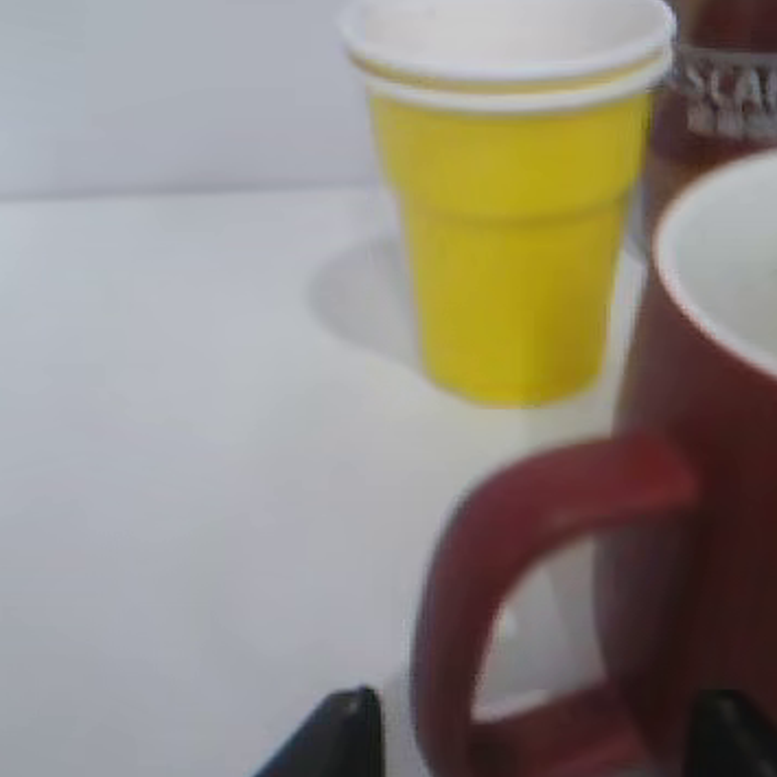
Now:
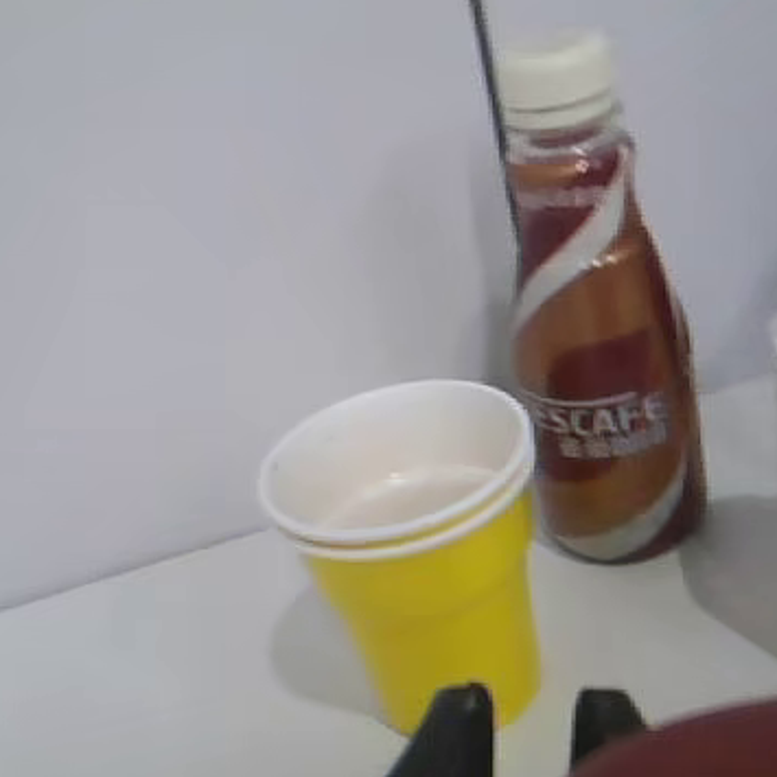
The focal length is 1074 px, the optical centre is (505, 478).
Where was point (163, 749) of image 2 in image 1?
[171, 349]
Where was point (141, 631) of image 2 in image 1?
[174, 249]
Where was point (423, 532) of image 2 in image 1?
[522, 90]
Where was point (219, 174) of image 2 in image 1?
out of view
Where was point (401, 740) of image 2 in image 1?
[433, 392]
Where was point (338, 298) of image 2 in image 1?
out of view
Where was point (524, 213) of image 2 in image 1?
out of view
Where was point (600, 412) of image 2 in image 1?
[747, 74]
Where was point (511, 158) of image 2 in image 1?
out of view
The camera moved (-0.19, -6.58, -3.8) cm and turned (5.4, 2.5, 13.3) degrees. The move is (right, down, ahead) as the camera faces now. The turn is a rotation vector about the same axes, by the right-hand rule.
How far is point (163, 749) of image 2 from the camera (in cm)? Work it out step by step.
Match in image 1: (171, 349)
Lens distortion: small
Corrected for the turn = (171, 349) rotated by (-5.4, -2.5, -13.3) degrees = (111, 535)
Shift in y = 535 - 749 = -214 px
Pixels from centre = 535 - 478 = 57 px
Depth = (focal length · move down - pixels from centre · move ahead) / shift = (1074 · (-6.58) - 57 · (-3.8)) / (-214) = (-7066.92 - (-216.6)) / (-214) = -6850.32 / (-214) = 32.0 cm
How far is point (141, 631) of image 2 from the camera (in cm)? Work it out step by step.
Match in image 1: (174, 249)
Lens distortion: small
Corrected for the turn = (174, 249) rotated by (-5.4, -2.5, -13.3) degrees = (94, 437)
Shift in y = 437 - 631 = -194 px
Pixels from centre = 437 - 478 = -41 px
Depth = (focal length · move down - pixels from centre · move ahead) / shift = (1074 · (-6.58) - (-41) · (-3.8)) / (-194) = (-7066.92 - 155.8) / (-194) = -7222.72 / (-194) = 37.2 cm
